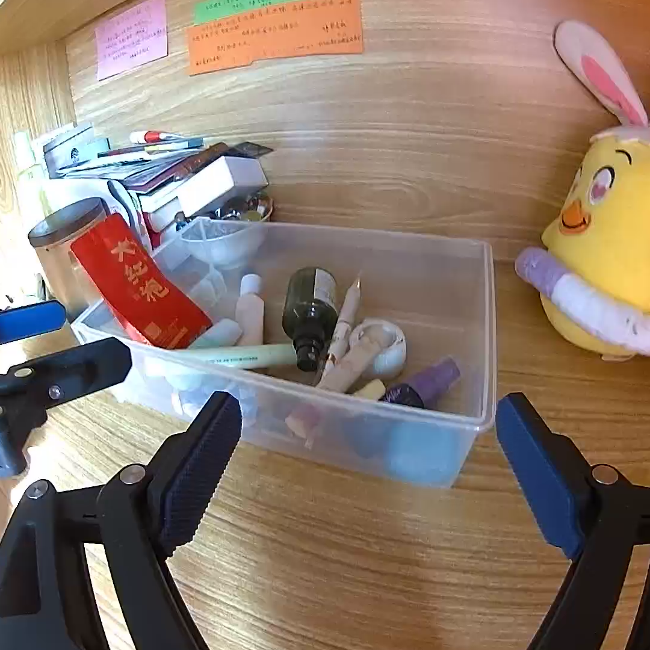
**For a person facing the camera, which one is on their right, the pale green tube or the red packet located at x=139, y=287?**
the red packet

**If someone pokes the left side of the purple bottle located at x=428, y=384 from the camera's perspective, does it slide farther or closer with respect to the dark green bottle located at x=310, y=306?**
farther

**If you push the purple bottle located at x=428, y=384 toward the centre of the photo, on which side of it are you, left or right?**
right

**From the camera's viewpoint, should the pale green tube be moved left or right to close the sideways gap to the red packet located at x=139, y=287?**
left

